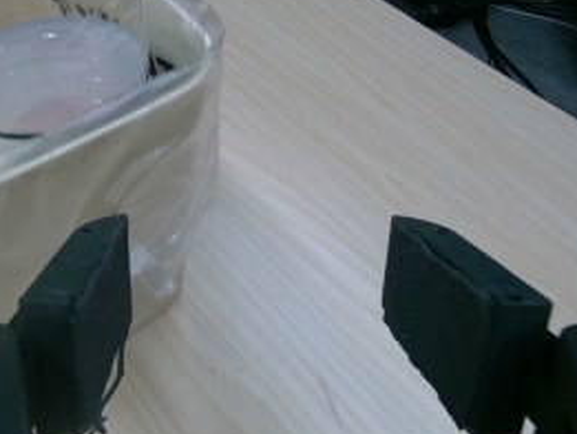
Of the pair the point at 12,98 and the point at 261,368, the one farther out is the point at 261,368.
Of the point at 449,393 and the point at 441,193, the one nearer the lens is the point at 449,393.
The distance from the camera to the point at 253,40 is 40.0 cm.
The depth of the point at 279,18 is 42.5 cm.
The camera is separated from the point at 244,366 by 23.4 cm.
